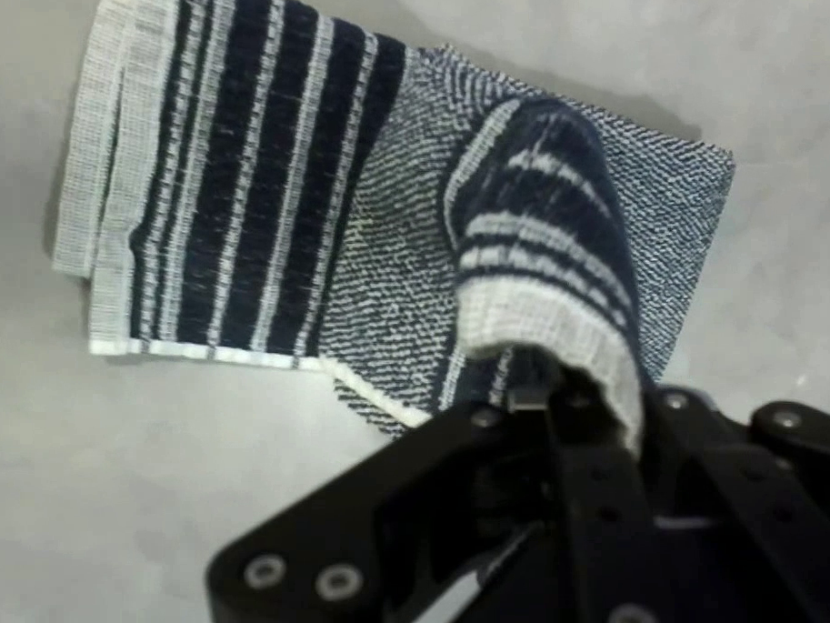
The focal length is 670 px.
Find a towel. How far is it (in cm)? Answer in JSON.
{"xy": [311, 219], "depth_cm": 26.9}
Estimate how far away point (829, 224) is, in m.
0.439
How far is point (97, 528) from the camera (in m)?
0.305
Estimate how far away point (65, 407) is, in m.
0.282
